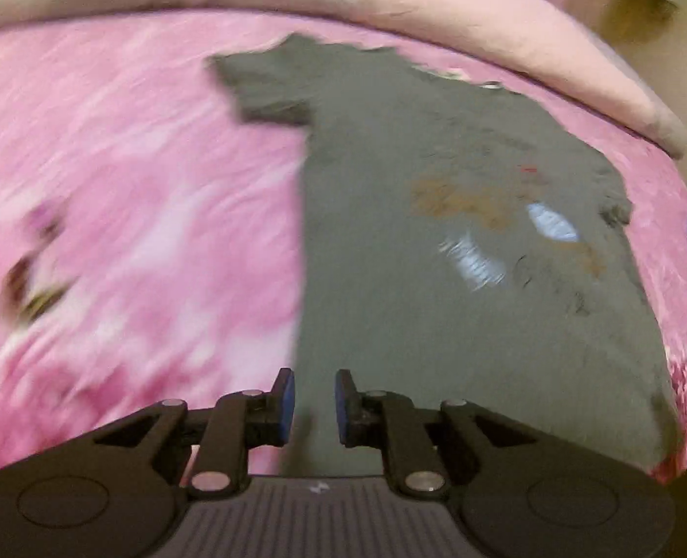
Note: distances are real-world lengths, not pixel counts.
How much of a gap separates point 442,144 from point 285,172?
0.183 meters

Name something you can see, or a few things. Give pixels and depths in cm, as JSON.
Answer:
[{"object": "gray shirt", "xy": [447, 279], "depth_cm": 27.9}, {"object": "pink flowery bed", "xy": [129, 212], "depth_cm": 24.3}]

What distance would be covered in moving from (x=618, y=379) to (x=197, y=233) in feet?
1.333

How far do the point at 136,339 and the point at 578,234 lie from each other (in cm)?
44.7

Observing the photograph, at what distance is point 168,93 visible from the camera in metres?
0.321

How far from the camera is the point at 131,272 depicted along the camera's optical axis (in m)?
0.221

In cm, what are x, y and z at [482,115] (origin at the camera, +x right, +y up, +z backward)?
(19.0, 22.1, -43.6)

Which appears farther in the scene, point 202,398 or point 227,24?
point 227,24

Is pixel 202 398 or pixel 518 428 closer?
pixel 518 428

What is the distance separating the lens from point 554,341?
27.9cm

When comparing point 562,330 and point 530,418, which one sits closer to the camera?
point 530,418

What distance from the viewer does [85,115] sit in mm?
283

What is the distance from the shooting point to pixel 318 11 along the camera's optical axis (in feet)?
1.566

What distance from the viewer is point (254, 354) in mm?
218

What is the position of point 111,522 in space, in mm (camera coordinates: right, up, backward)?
(-37, -40, -41)

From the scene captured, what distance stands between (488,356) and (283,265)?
16.4 cm

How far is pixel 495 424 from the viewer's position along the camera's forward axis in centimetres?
8.2

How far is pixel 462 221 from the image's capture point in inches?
12.43
